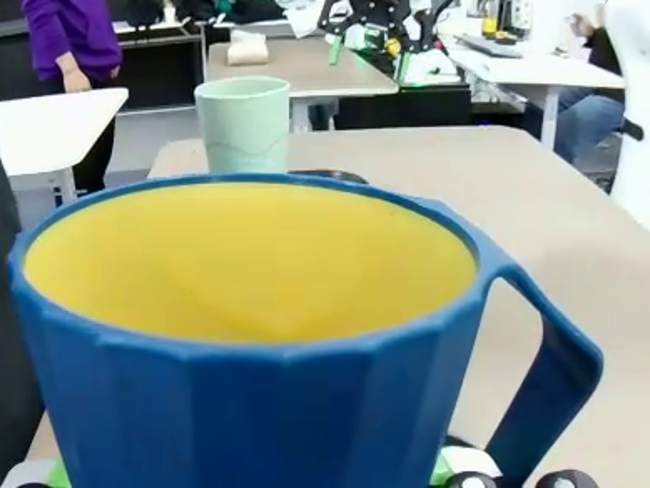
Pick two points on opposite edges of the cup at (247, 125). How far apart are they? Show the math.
Actual size: about 7.9 cm
Endpoints: (201, 125), (289, 125)
Apparent size = 289 - 201 = 88 px
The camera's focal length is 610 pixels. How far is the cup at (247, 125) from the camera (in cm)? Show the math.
Distance from the camera = focal length * actual size / apparent size = 610 * 7.9 / 88 = 54.8 cm
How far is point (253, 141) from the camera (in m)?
0.526
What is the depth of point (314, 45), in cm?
255.5
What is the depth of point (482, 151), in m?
0.838
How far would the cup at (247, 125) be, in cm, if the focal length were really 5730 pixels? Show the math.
Distance from the camera = focal length * actual size / apparent size = 5730 * 7.9 / 88 = 514.4 cm
